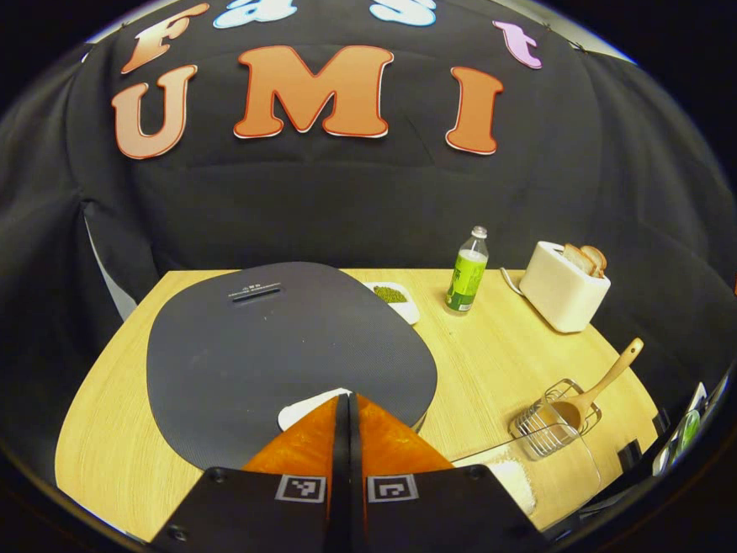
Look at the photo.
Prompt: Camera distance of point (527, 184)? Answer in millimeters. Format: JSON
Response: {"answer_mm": 676}

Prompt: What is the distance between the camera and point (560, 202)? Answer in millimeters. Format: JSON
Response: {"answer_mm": 711}

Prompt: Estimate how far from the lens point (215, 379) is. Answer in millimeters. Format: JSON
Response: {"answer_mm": 154}

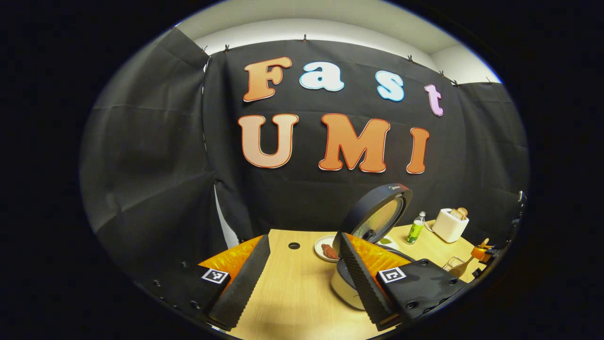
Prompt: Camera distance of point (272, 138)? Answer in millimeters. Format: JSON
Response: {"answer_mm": 739}

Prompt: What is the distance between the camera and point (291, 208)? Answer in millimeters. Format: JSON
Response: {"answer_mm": 853}

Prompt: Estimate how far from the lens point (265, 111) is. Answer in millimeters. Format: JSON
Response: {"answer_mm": 702}

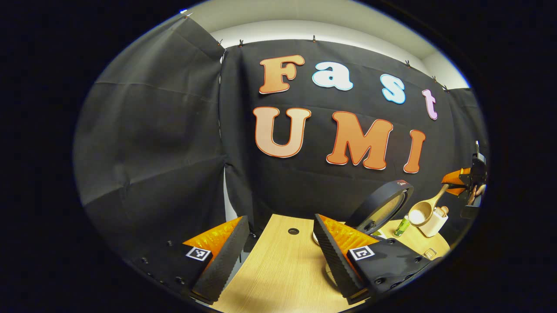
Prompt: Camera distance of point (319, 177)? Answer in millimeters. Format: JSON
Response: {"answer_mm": 745}

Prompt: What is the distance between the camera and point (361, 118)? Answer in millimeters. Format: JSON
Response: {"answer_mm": 620}

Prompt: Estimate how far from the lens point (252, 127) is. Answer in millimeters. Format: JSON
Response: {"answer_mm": 816}

